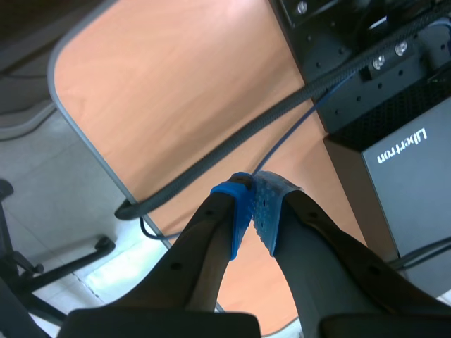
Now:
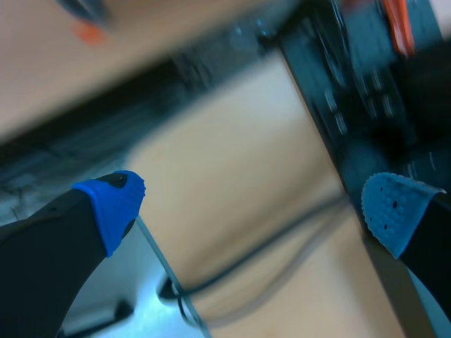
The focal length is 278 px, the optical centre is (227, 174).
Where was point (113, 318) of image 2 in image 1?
[94, 251]
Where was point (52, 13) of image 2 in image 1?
out of view
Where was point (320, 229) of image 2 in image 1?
[282, 137]
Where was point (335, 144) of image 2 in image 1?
[298, 36]
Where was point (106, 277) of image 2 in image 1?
[81, 214]
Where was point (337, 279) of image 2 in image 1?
[300, 188]
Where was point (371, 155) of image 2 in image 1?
[337, 51]
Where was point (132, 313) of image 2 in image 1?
[113, 244]
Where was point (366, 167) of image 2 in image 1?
[331, 65]
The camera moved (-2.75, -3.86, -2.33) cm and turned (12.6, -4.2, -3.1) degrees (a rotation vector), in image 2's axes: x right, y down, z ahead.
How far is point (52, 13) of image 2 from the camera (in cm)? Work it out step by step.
Match in image 1: out of view, so can't triangulate
Depth ≈ 30.2 cm
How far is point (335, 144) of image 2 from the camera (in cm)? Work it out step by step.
Match in image 1: (298, 36)
Lens distortion: small
With the camera's turn undone = (298, 36) rotated by (-12.6, 4.2, 3.1) degrees = (319, 108)
Parallax in y = 108 − 144 = -36 px
Pixels from centre = 108 − 174 = -66 px
Depth = (focal length × move down − pixels from centre × move ahead) / parallax = (278 × (-3.86) − (-66) × (-2.33)) / (-36) = (-1073.08 − 153.78) / (-36) = -1226.86 / (-36) = 34.1 cm
